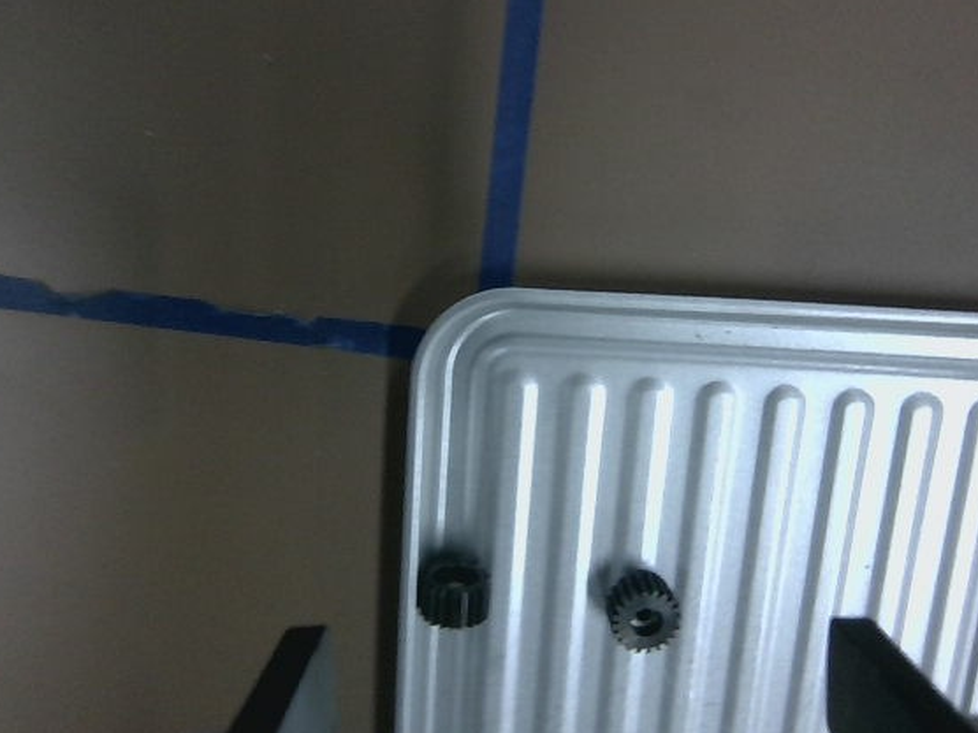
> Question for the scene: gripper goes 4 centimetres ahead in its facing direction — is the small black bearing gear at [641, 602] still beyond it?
Yes
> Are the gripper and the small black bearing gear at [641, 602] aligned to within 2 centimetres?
No
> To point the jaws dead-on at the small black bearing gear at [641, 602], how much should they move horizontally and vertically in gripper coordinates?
Right by 2.5 centimetres, then down by 2.4 centimetres
